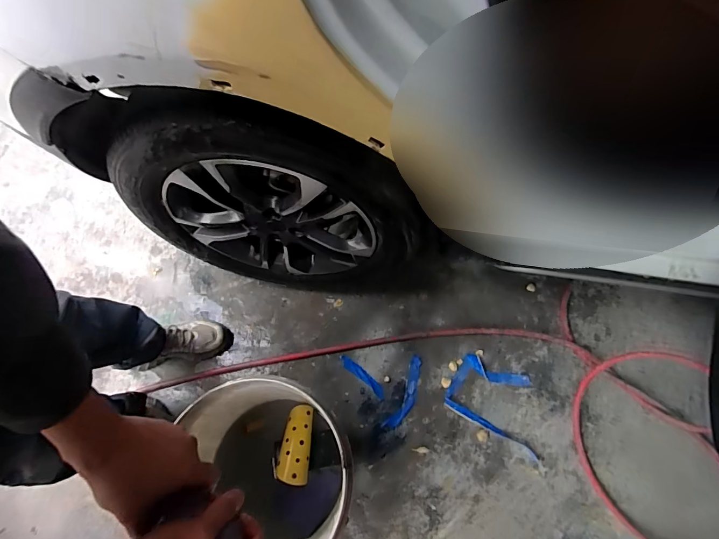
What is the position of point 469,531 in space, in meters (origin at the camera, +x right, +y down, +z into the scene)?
(0.241, 0.574, 0.836)

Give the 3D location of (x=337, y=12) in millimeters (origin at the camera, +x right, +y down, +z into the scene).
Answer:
(-21, -236, 351)

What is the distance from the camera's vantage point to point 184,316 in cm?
103.2

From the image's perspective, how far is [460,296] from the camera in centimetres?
104.7

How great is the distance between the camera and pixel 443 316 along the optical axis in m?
1.02

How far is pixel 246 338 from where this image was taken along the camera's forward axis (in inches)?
39.98

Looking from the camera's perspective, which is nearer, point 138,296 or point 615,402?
point 615,402

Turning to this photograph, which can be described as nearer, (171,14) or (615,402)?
(171,14)

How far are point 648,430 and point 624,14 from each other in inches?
36.35

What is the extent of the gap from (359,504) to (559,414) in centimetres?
51.8

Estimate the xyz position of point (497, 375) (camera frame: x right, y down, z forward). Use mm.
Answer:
(348, 268, 962)

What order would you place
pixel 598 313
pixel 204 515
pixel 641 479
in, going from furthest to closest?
pixel 598 313
pixel 641 479
pixel 204 515

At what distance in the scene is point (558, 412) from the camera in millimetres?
926

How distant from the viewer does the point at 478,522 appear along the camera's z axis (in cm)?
84.2

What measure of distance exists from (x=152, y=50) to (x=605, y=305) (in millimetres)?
1135

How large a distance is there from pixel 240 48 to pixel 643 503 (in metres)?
1.12

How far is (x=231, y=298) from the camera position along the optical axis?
3.474 feet

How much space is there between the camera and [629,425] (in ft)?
2.93

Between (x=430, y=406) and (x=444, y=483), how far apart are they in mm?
167

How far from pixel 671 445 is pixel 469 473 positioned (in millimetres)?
451

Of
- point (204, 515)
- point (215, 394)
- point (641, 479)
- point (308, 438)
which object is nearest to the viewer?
point (204, 515)

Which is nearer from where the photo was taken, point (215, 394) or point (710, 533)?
point (215, 394)

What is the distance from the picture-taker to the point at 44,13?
38.1cm
